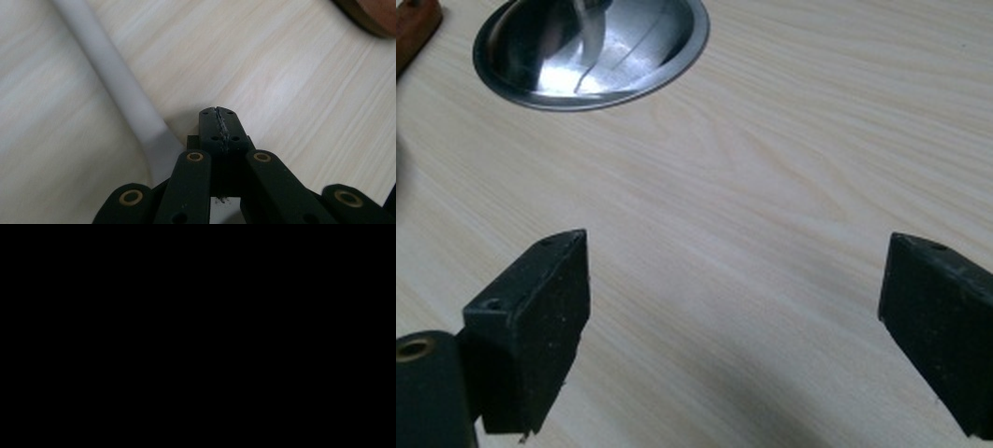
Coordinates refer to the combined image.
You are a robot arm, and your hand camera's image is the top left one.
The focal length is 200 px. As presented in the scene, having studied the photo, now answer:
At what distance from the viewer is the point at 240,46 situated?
0.12 meters

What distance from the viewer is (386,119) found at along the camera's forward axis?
0.494 ft

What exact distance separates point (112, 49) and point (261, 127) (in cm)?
9.4

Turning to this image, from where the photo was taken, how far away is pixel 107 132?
100 mm

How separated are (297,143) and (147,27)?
11.3 centimetres

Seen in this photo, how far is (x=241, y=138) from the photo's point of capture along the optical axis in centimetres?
7.7

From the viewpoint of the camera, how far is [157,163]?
8.8 centimetres

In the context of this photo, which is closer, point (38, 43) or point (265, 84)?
point (38, 43)

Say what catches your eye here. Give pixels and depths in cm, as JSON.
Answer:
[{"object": "long pale white plastic spoon", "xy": [116, 89], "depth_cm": 10.0}]

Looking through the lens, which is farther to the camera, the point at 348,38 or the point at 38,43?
the point at 348,38

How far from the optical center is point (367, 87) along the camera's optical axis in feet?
0.48

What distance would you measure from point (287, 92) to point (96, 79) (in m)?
0.11

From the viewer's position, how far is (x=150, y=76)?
107 mm

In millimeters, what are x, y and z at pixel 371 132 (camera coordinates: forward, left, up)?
(146, -126, -15)

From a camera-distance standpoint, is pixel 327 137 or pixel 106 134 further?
pixel 327 137

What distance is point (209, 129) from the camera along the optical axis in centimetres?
8.2

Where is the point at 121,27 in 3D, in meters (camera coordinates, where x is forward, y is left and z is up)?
(0.104, 0.040, 0.044)

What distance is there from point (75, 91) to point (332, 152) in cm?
16.0
